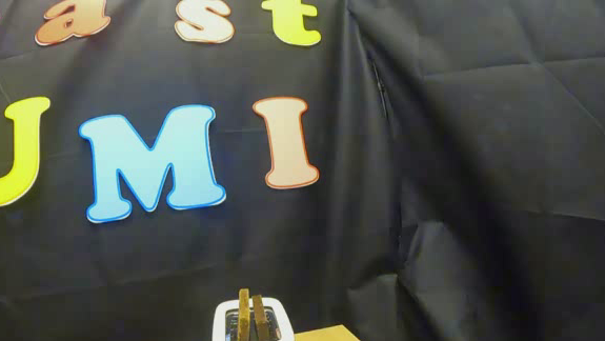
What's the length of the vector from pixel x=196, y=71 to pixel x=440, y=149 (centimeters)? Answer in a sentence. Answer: I get 71.0cm.
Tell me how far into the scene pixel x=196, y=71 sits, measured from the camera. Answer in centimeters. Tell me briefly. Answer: Looks like 91.7cm.
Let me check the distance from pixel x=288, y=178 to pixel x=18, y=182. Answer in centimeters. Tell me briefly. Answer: Straight line: 73.9cm.
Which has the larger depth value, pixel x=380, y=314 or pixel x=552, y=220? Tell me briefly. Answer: Pixel x=380, y=314, I'd say.
